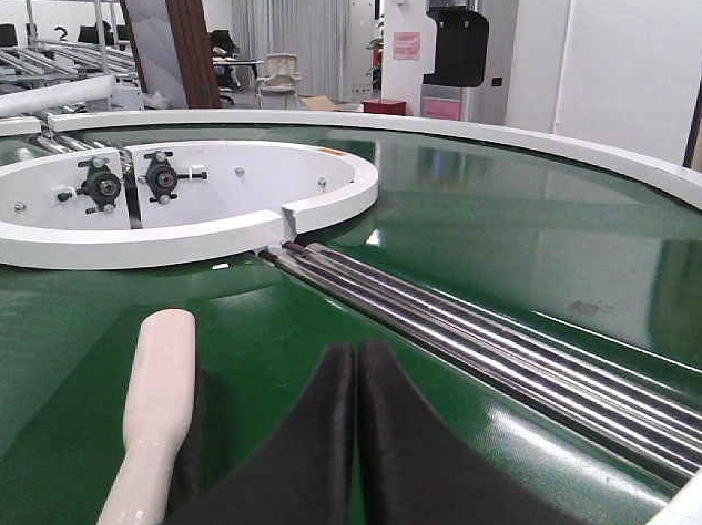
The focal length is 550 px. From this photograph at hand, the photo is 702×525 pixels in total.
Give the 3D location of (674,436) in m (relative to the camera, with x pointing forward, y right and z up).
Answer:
(0.379, 0.220, -0.119)

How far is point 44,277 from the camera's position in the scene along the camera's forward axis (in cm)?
59.4

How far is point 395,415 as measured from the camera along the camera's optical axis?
8.7cm

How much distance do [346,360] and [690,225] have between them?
83.4 centimetres

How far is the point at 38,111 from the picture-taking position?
1.791 m

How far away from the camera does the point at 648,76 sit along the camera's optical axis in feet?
10.312

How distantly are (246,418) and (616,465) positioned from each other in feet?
0.799

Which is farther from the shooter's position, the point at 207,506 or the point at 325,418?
the point at 325,418

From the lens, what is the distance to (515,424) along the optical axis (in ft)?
1.264

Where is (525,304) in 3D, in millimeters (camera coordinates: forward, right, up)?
(556, 176, -42)

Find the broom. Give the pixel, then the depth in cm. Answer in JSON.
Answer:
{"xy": [158, 384], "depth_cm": 32.4}

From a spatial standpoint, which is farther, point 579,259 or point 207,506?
point 579,259

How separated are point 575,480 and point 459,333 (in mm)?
177

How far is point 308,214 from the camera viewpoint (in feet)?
2.338

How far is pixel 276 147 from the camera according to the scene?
1.128m

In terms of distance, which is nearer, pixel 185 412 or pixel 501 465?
pixel 185 412

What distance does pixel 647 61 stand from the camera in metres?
3.127

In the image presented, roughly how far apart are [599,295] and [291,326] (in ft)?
1.065
